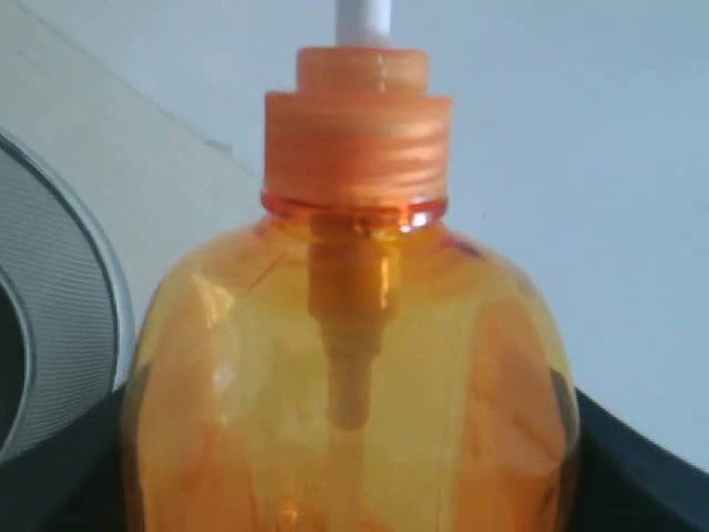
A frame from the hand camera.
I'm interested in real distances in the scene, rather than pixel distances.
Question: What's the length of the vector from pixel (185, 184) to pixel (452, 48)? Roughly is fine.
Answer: 216 millimeters

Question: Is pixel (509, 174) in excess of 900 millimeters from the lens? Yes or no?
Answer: no

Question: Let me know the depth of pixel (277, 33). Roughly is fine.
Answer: 403 millimeters

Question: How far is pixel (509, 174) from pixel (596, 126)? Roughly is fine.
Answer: 65 millimeters

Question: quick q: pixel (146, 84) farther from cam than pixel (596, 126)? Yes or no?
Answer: yes

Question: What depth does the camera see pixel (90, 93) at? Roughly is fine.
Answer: 415 millimeters

